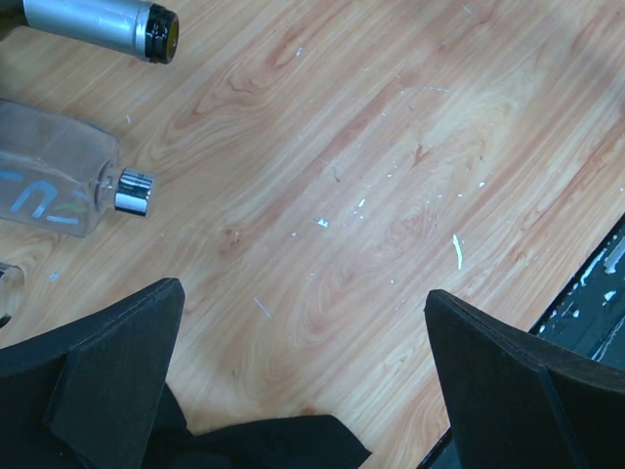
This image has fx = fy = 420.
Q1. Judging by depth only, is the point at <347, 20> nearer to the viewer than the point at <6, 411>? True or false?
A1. False

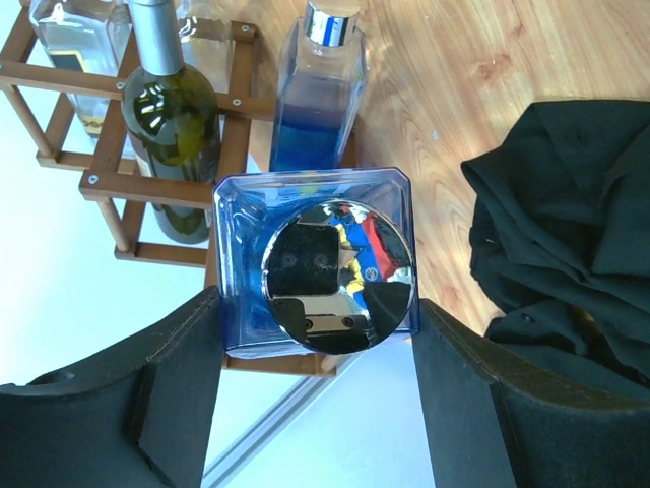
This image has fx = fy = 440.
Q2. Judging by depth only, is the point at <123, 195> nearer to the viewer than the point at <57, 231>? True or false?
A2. True

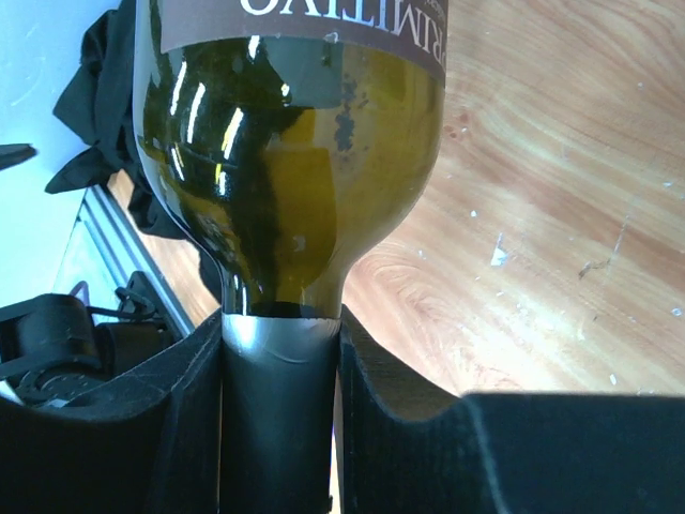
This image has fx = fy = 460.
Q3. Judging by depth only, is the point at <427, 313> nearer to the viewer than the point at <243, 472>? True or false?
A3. False

